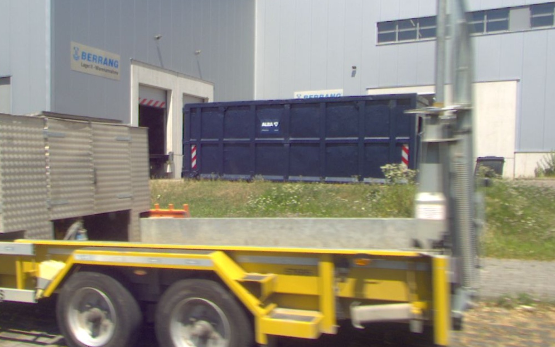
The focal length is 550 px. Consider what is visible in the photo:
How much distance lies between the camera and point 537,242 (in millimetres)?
9284

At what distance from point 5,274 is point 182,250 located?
6.75 feet

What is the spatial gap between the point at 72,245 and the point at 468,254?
12.7 ft

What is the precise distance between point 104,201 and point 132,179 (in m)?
0.65

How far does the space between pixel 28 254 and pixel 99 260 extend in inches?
31.6

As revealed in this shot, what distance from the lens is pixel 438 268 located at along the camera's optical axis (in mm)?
3501

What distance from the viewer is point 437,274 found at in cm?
340

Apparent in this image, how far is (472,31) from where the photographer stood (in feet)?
12.0

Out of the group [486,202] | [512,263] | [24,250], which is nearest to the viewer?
[486,202]

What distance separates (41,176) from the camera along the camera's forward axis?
4.98 metres

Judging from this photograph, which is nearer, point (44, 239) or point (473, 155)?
point (473, 155)

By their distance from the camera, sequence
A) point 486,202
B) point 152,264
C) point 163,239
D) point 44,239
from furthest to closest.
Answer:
1. point 163,239
2. point 44,239
3. point 152,264
4. point 486,202

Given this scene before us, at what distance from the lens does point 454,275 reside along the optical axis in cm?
340

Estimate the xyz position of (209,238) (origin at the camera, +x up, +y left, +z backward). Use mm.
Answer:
(-735, 811, -6376)

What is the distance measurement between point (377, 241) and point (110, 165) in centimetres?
301

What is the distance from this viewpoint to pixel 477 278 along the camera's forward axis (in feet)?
11.4

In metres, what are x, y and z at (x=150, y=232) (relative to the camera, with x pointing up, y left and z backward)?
(-0.71, 1.60, -6.67)

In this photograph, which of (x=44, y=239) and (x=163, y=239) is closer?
(x=44, y=239)

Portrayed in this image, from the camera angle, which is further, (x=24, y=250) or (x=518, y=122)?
(x=518, y=122)

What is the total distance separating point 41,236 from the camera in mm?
4900

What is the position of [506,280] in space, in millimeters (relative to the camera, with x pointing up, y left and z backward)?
(-1222, -2620, -6931)

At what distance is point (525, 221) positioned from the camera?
1006 cm

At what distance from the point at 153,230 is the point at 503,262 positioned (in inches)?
189
